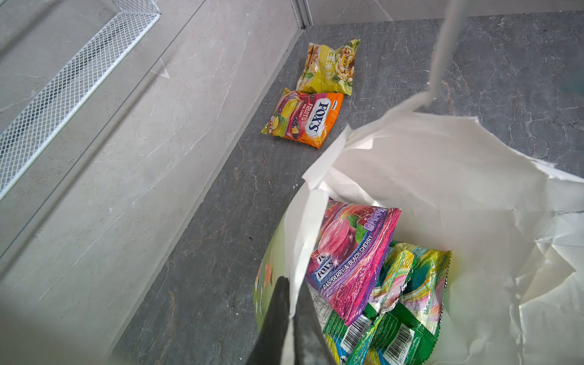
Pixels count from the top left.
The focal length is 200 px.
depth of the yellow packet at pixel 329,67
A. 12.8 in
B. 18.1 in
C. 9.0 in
B. 18.1 in
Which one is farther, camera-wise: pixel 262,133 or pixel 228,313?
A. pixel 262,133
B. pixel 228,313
A. pixel 262,133
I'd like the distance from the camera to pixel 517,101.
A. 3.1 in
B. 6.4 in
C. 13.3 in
C. 13.3 in
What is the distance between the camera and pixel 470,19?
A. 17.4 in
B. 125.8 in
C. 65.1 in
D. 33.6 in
A. 17.4 in
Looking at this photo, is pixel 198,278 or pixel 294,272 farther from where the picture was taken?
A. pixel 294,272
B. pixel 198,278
B. pixel 198,278
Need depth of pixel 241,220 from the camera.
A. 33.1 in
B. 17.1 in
B. 17.1 in
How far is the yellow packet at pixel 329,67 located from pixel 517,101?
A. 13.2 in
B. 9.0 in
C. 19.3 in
A. 13.2 in
